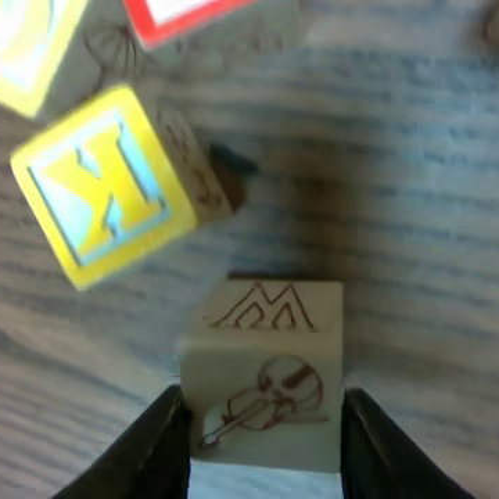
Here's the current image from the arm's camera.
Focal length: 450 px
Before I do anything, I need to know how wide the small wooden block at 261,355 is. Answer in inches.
1.2 in
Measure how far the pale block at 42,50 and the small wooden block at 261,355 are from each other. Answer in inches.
2.8 in
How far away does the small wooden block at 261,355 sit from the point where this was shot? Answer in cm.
8.3 cm
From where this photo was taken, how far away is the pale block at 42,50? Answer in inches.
3.3 in
